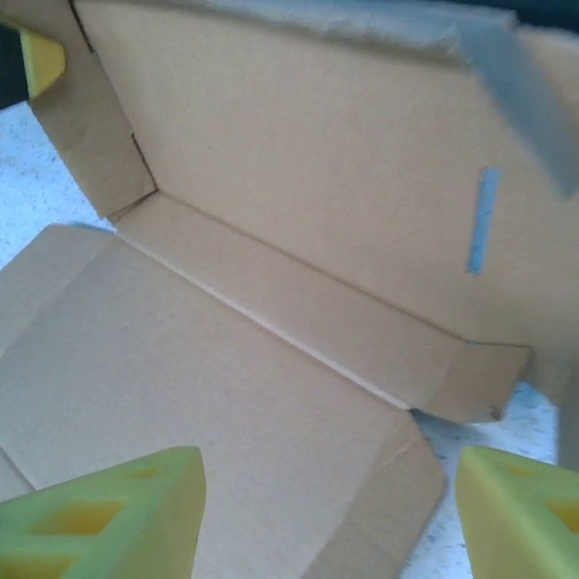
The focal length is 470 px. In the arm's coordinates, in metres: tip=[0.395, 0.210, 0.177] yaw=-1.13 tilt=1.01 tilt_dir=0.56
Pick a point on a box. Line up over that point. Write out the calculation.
Box: pixel (311, 276)
Where the gripper would land: (391, 534)
Gap right in the image ≈ -0.041 m
Gap up in the image ≈ 0.155 m
Image right, in the arm's axes = (cos(yaw), sin(yaw)) = (cos(-1.13), sin(-1.13)) = (0.427, -0.904)
Image up, in the arm's axes = (-sin(yaw), cos(yaw)) = (0.904, 0.427)
Move = gap right × image right + gap up × image up = -0.041 × (0.427, -0.904) + 0.155 × (0.904, 0.427) = (0.123, 0.103) m
Target = tip + move = (0.395, 0.210) + (0.123, 0.103) = (0.518, 0.313) m
Length of the move = √(0.123² + 0.103²) = 0.160 m
Lined up before the move (within 0.02 m)? 0.160 ≥ 0.02, so no
